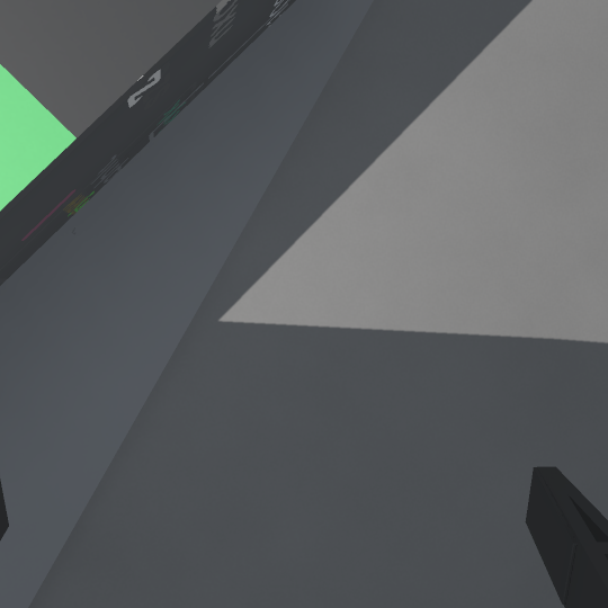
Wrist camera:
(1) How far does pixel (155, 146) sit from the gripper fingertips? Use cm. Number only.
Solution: 8.9
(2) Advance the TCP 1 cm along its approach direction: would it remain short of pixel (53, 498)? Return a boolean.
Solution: True
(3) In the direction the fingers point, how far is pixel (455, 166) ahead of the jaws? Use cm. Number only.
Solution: 7.3
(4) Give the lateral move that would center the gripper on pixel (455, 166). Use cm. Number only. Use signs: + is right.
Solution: 4.9
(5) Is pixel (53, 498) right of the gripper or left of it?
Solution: left
